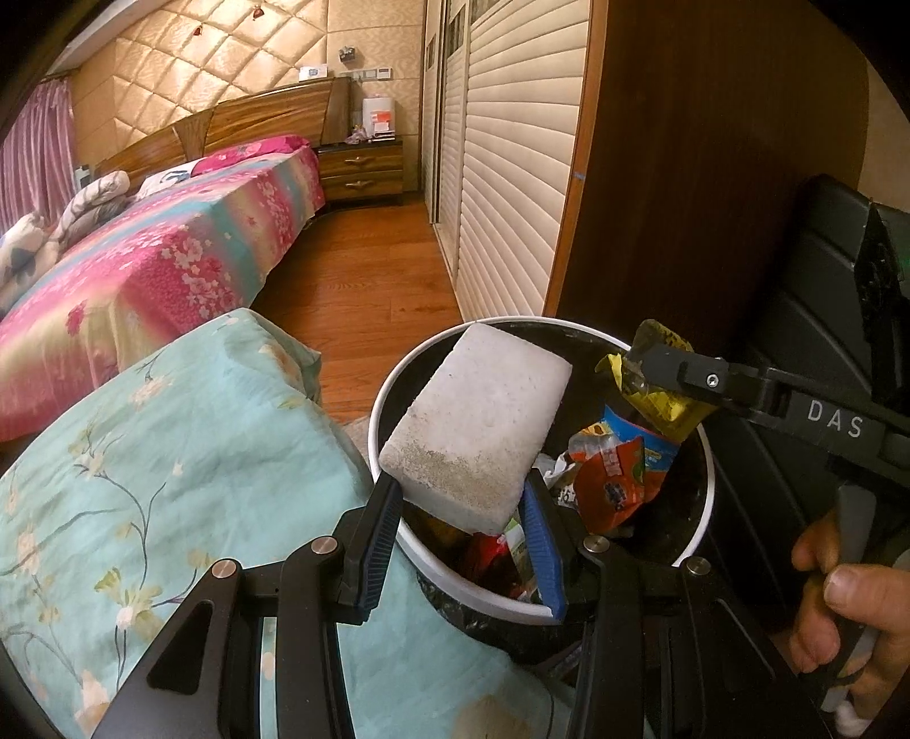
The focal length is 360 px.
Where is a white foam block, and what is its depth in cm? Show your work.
Location: (462, 450)
Endpoints: (415, 398), (535, 455)
Apparent size = sqrt((535 - 415)^2 + (455 - 398)^2) = 133 px
True size ≈ 4.5 cm
Distance from the camera = focal length * true size / apparent size = 360 * 4.5 / 133 = 12.2 cm
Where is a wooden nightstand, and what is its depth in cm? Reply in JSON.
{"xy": [352, 170], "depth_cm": 155.5}
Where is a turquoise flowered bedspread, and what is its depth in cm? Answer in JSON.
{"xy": [206, 452], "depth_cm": 18.6}
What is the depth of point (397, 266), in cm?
128.3
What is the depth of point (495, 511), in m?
0.103
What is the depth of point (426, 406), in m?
0.121
